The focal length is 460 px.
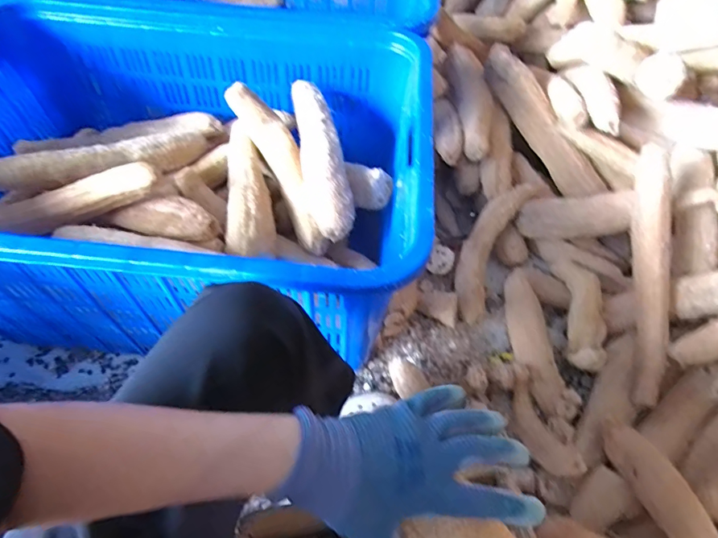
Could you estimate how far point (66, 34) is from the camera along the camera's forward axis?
89.9cm

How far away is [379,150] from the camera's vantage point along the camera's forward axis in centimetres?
104.1

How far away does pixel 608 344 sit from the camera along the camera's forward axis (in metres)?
0.896

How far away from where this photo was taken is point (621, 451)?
0.684m

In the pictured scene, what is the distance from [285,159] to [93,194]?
1.044 feet

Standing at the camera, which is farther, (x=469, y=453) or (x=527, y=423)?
(x=527, y=423)

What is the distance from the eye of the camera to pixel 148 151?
2.798ft

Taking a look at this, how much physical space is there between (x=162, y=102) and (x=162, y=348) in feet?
2.394

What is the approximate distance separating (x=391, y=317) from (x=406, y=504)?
56.6 centimetres

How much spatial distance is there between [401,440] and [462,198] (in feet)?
3.003

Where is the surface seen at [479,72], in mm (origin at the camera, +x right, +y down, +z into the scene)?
(271, -441, 1044)

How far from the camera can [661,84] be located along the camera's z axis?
81.6 cm

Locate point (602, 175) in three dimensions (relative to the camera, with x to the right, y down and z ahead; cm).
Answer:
(52.8, -20.4, 100.7)

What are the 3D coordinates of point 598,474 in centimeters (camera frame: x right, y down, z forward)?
(36.6, 31.5, 71.0)

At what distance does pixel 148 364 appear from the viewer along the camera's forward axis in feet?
1.351

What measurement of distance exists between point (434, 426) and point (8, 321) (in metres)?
0.783

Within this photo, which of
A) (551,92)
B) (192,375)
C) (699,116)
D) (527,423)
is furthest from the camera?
(551,92)

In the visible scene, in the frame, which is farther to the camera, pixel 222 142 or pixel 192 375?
pixel 222 142

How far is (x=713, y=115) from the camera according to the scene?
2.813ft

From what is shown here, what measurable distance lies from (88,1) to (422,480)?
995 mm

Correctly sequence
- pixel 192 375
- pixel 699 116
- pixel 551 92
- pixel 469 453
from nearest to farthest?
pixel 469 453
pixel 192 375
pixel 699 116
pixel 551 92

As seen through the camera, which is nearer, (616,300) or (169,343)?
(169,343)

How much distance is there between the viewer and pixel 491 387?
848 millimetres
